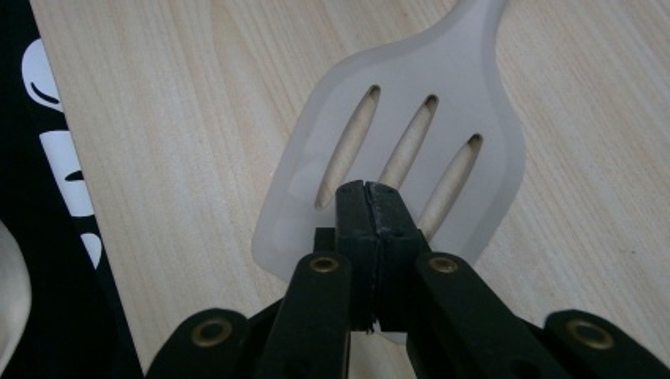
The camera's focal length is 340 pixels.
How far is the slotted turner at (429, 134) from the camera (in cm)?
12.2
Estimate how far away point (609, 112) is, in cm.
12.1
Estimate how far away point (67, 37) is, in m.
0.136
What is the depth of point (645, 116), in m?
0.120
